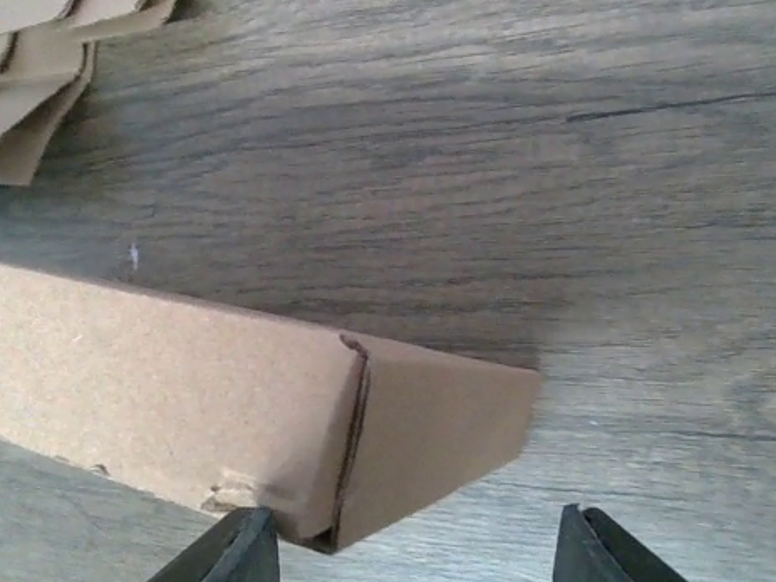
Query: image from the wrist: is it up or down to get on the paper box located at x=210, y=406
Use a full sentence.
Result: In this camera frame, the fingers aim at the paper box located at x=210, y=406 once they move up.
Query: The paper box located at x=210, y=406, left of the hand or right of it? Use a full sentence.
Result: In this image, the paper box located at x=210, y=406 sits on the gripper's left.
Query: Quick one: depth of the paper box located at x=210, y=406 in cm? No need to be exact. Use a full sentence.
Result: The camera sees the paper box located at x=210, y=406 at a depth of 10cm.
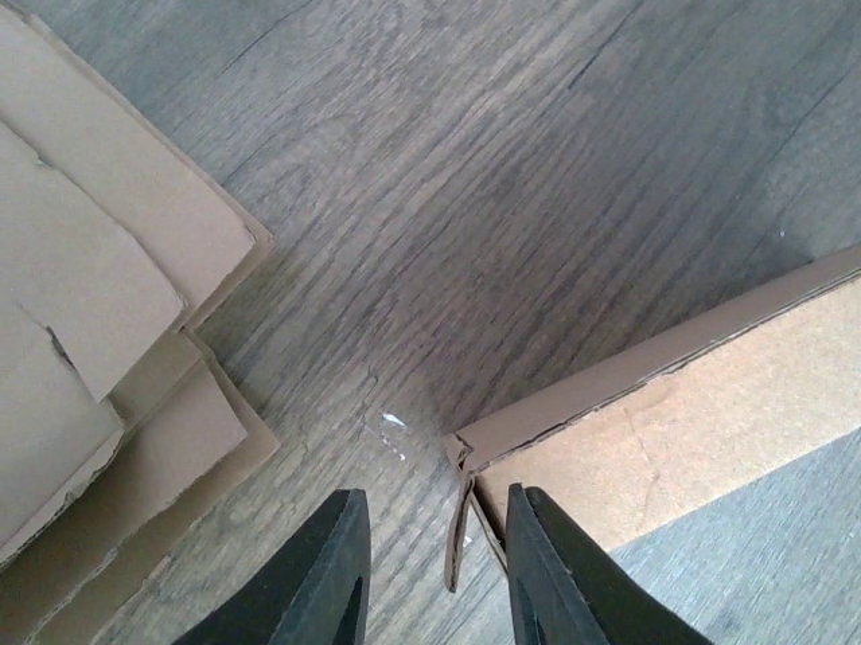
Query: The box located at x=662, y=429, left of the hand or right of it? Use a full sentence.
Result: In this image, the box located at x=662, y=429 sits on the gripper's right.
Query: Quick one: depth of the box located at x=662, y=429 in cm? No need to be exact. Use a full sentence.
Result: The camera sees the box located at x=662, y=429 at a depth of 12cm.
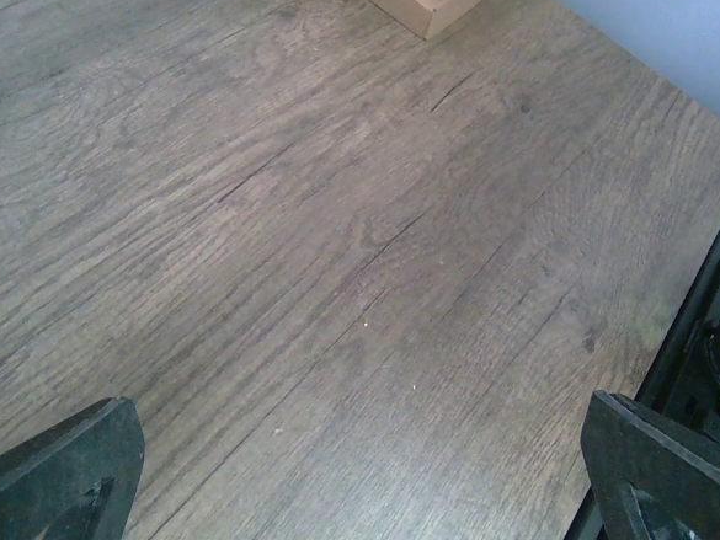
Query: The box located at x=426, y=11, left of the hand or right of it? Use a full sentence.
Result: In this image, the box located at x=426, y=11 sits on the gripper's right.
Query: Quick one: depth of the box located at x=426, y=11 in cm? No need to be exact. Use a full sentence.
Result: The camera sees the box located at x=426, y=11 at a depth of 41cm.
